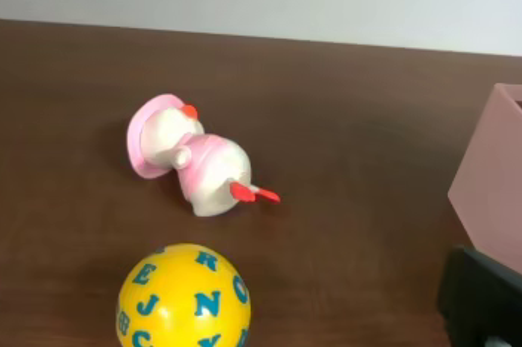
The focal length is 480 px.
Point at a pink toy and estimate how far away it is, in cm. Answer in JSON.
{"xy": [171, 143], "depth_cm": 35.0}
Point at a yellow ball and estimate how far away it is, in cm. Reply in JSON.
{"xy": [183, 306], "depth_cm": 22.3}
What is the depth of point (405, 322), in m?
0.282
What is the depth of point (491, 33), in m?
0.618
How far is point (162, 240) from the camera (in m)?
0.322
